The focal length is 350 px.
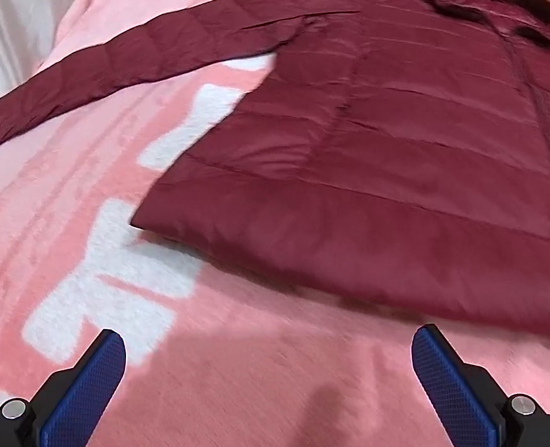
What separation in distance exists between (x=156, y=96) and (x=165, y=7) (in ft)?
0.83

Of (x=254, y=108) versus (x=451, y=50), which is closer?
(x=254, y=108)

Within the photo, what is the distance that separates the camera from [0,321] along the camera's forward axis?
174 millimetres

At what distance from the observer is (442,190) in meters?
0.18

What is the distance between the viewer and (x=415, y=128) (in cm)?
22.3

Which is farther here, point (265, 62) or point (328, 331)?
point (265, 62)

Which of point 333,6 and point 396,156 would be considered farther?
point 333,6

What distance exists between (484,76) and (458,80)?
0.115 feet

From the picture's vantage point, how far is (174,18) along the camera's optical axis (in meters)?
0.41

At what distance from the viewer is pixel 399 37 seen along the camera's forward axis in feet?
1.07

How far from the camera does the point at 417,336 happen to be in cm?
10.7

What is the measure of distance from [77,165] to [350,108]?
223mm

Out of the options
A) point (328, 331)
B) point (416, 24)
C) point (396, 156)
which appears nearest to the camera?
point (328, 331)

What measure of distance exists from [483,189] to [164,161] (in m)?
0.21

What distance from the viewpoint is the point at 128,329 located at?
170mm

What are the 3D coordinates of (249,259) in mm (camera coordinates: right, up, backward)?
(-12, -17, -166)

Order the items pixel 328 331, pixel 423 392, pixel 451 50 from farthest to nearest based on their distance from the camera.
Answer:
pixel 451 50 > pixel 328 331 > pixel 423 392

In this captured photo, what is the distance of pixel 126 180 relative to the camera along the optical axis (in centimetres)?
24.1

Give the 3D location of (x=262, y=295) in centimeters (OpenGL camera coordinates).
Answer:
(-0.7, -3.6, -17.8)

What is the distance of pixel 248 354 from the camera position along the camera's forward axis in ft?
0.52

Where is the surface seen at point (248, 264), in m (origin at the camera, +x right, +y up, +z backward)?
(-0.013, -0.020, -0.168)

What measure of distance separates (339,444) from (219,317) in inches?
3.33

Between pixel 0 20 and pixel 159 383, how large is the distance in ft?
1.82
